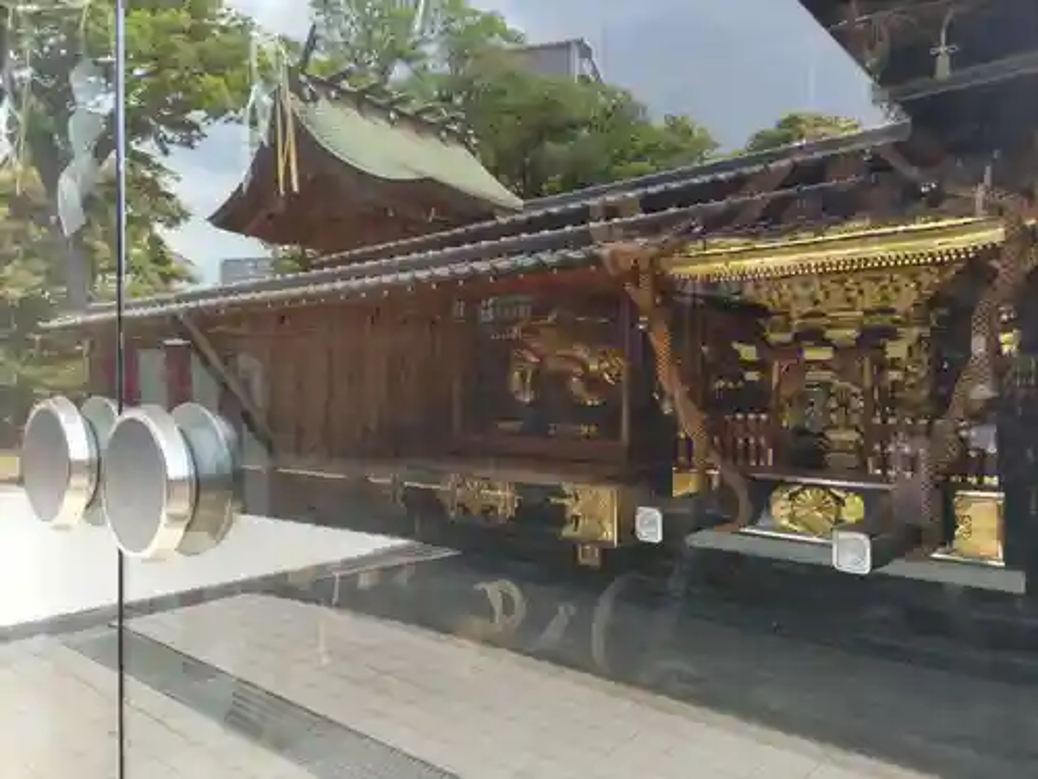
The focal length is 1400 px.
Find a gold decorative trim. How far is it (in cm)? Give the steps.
Position in the image: (841, 252)
Edges: (667, 269), (1003, 235)
Size in pixels = √((1003 − 667)² + (269 − 235)²) = 338 px
True size ≈ 117.7 cm
Depth = focal length × true size / size in pixels = 1400 × 117.7 / 338 = 487.5 cm
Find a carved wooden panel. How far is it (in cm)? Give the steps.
Position in the image: (544, 370)
Edges: (468, 374), (625, 364)
Size in pixels = √((625 − 468)² + (374 − 364)²) = 157 px
True size ≈ 55.8 cm
Depth = focal length × true size / size in pixels = 1400 × 55.8 / 157 = 497.6 cm
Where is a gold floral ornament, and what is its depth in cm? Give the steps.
Position in the image: (814, 509)
Edges: (771, 507), (864, 509)
Size in pixels = √((864 − 771)² + (509 − 507)²) = 93 px
True size ≈ 31.6 cm
Depth = focal length × true size / size in pixels = 1400 × 31.6 / 93 = 475.7 cm
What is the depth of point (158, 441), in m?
5.387
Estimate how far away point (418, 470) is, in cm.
524.0
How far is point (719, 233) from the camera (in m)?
4.760
